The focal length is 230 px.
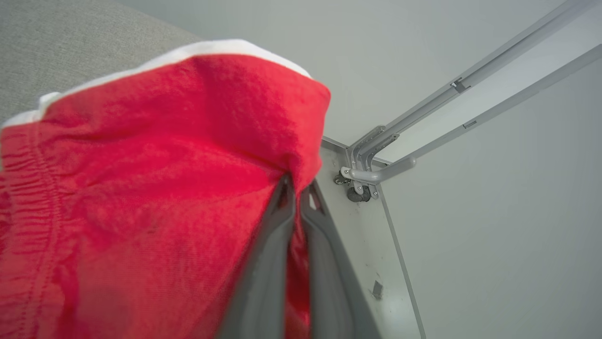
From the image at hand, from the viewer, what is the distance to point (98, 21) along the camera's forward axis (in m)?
0.226

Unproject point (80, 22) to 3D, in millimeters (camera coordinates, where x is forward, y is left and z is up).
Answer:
(211, 213, 140)

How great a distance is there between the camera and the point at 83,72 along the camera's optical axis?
0.189m

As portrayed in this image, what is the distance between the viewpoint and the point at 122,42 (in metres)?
0.231

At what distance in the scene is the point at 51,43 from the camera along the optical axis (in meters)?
0.184

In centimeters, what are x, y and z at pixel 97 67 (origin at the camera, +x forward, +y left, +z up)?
(20.0, 18.1, 9.0)

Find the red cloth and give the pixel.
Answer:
[141, 188]

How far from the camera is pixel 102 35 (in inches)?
8.66

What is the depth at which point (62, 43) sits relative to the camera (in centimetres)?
19.0

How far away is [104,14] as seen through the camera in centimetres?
23.6

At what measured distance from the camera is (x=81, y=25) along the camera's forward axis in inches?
8.28

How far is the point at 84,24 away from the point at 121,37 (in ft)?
0.102
